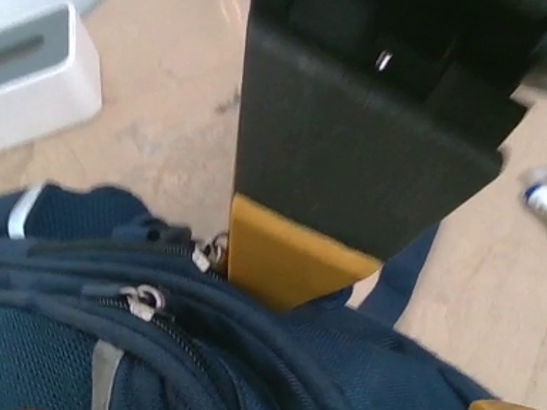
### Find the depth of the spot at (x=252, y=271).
13.5 centimetres.

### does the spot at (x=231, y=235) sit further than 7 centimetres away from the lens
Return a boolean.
True

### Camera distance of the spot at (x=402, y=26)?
11.0 centimetres.

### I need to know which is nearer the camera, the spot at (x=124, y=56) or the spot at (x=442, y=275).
The spot at (x=442, y=275).

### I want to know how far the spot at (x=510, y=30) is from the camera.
9.3 centimetres.

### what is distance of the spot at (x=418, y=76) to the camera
11.3 centimetres.

